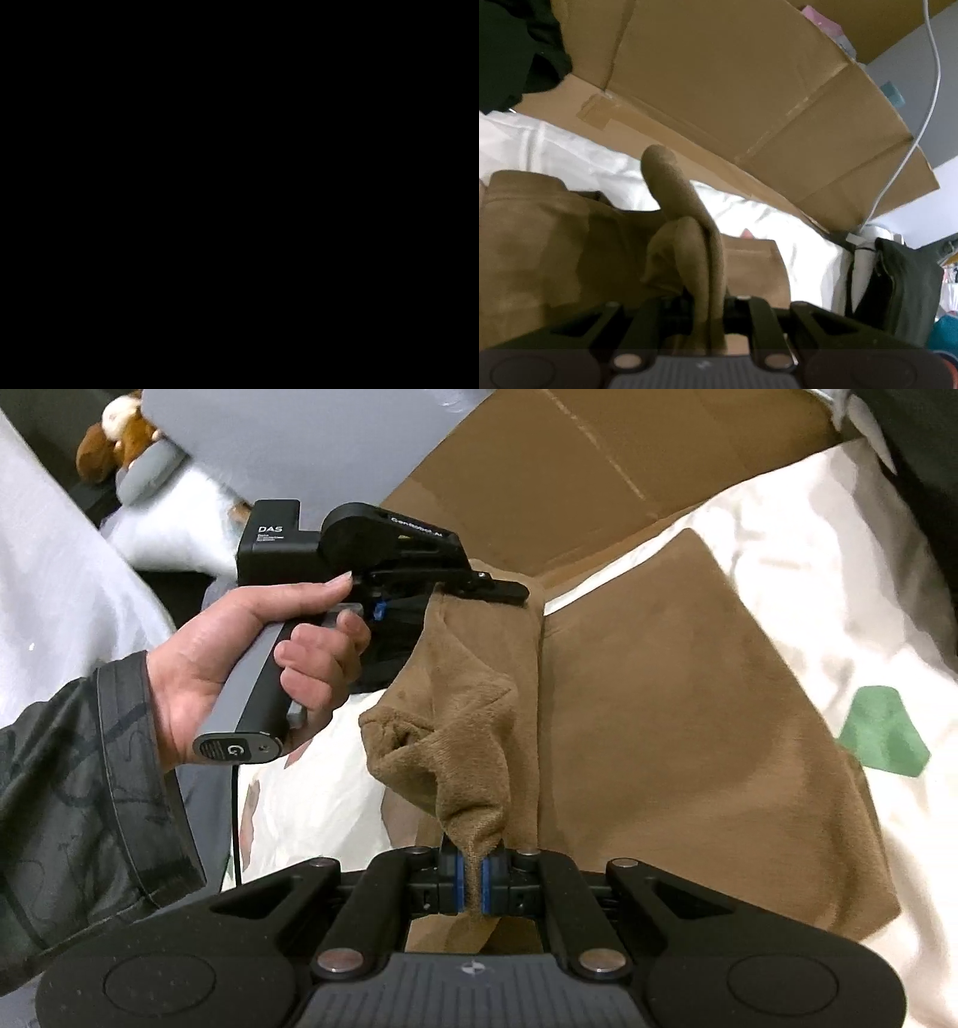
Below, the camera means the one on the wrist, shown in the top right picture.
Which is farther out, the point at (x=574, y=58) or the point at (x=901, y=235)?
point at (x=901, y=235)
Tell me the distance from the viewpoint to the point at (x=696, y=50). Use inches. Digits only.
9.4
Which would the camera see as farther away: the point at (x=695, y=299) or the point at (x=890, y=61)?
point at (x=890, y=61)
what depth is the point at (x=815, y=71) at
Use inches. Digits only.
8.8
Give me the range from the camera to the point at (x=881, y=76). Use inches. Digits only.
16.2
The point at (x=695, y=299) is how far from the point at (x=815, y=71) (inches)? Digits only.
9.2
